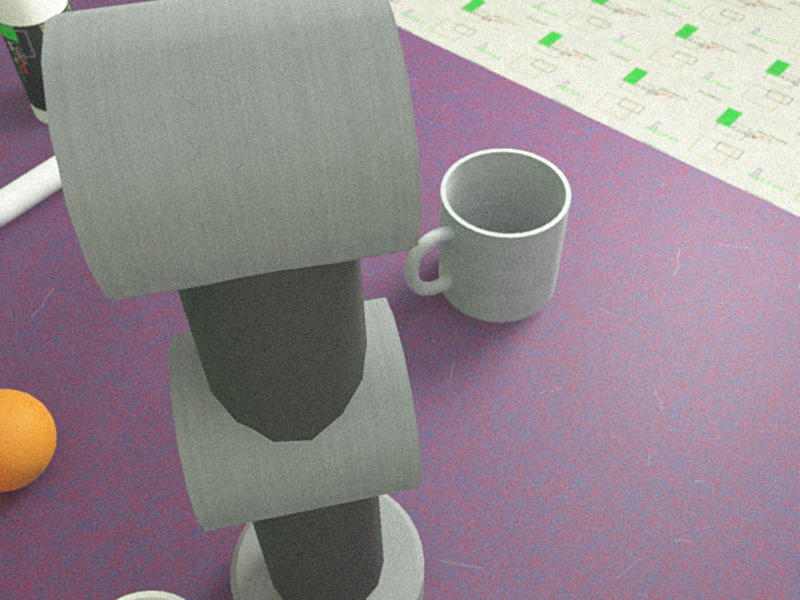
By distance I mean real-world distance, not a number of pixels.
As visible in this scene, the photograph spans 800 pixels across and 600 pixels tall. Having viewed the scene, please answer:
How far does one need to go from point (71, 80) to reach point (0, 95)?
707 mm

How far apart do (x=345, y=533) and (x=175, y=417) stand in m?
0.12

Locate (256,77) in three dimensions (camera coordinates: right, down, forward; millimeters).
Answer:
(-37, -57, 224)

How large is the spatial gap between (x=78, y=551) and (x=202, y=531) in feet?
0.25

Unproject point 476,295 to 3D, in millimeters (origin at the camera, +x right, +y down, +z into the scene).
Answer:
(55, -3, 634)

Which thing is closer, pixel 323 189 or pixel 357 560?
pixel 323 189

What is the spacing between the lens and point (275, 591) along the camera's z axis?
48.5 cm

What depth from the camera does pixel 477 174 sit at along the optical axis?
650 mm

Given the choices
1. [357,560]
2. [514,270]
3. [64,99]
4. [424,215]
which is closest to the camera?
[64,99]

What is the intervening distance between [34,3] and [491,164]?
40.4 cm

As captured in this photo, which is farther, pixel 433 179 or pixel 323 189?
pixel 433 179

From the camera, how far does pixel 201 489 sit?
1.098ft

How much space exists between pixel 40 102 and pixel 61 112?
639 mm

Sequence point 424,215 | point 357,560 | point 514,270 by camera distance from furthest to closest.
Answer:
point 424,215
point 514,270
point 357,560

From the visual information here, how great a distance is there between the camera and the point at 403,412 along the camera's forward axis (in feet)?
1.12

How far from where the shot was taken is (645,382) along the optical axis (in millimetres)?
613

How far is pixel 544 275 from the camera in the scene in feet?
2.05

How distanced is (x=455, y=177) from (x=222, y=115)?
423 mm

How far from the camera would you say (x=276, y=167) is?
226mm

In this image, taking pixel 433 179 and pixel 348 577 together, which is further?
pixel 433 179

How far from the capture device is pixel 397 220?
9.63 inches

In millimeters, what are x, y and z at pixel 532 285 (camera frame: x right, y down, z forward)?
(95, -10, 626)

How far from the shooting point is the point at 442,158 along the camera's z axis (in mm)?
771
